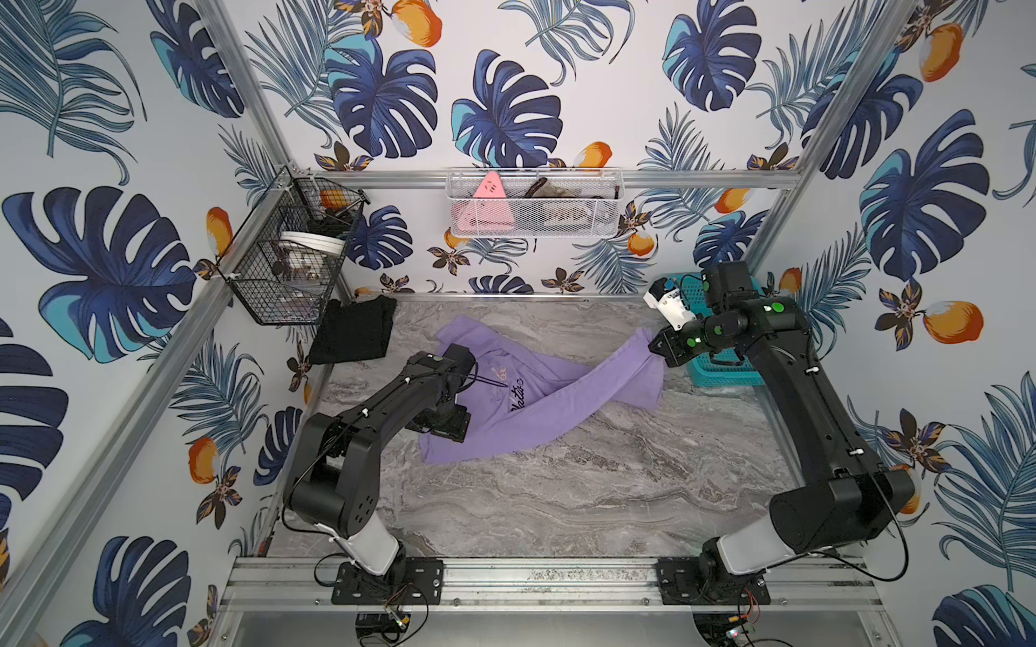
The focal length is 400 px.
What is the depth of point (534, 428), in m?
0.927
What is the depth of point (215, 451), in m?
0.735
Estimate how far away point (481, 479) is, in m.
0.891
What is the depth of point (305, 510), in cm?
47.0
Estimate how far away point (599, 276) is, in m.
1.228
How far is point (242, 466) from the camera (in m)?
0.806
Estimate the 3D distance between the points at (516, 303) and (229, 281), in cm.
72.3
